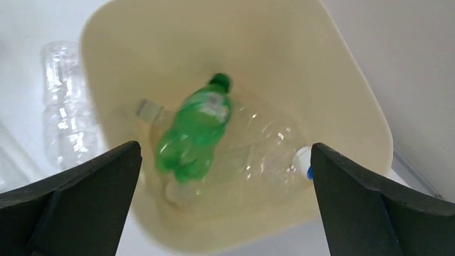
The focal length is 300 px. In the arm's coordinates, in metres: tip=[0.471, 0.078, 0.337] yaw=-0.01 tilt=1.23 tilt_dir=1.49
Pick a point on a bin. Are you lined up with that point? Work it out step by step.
Bin: at (154, 44)
Going straight down, the gripper lands at: (189, 194)
Offset right in the image ≈ -0.051 m
Offset up in the image ≈ 0.122 m
Image right, in the arm's axes = (cos(yaw), sin(yaw)) = (cos(-0.01), sin(-0.01)) = (1.000, -0.010)
Image up, in the arm's axes = (-sin(yaw), cos(yaw)) = (0.010, 1.000)
Move = offset right × image right + offset up × image up = -0.051 × (1.000, -0.010) + 0.122 × (0.010, 1.000) = (-0.050, 0.123) m
Target = tip + move = (0.471, 0.078) + (-0.050, 0.123) = (0.421, 0.201) m
Length of the move = √((-0.050)² + 0.123²) = 0.133 m
Lined up (within 0.02 m)? 0.133 ≥ 0.02, so no
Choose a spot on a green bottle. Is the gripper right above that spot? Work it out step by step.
Green bottle: at (193, 123)
Going straight down, the gripper lands at: (189, 194)
Offset right in the image ≈ -0.009 m
Offset up in the image ≈ 0.060 m
Image right, in the arm's axes = (cos(yaw), sin(yaw)) = (cos(-0.01), sin(-0.01)) = (1.000, -0.010)
Image up, in the arm's axes = (-sin(yaw), cos(yaw)) = (0.010, 1.000)
Move = offset right × image right + offset up × image up = -0.009 × (1.000, -0.010) + 0.060 × (0.010, 1.000) = (-0.008, 0.060) m
Target = tip + move = (0.471, 0.078) + (-0.008, 0.060) = (0.463, 0.138) m
Length of the move = √((-0.008)² + 0.060²) = 0.061 m
Lined up (within 0.02 m)? 0.061 ≥ 0.02, so no
